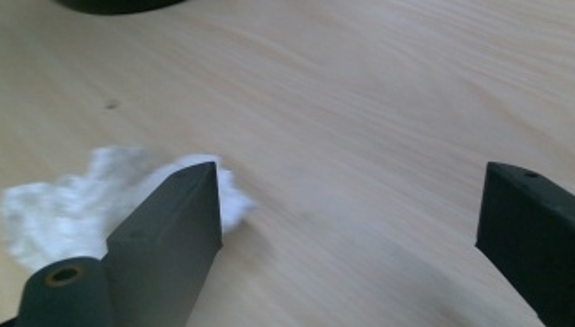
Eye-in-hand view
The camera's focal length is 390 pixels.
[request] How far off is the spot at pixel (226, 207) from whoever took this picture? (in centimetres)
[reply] About 15.6 cm
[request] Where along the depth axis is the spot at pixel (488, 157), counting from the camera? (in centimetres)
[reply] About 15.5 cm
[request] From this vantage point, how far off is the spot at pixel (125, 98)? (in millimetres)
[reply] About 212 mm
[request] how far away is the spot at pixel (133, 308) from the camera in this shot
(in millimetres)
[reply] About 69 mm
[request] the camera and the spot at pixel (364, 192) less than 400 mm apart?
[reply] Yes
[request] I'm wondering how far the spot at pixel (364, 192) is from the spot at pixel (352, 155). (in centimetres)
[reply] About 1.9 cm
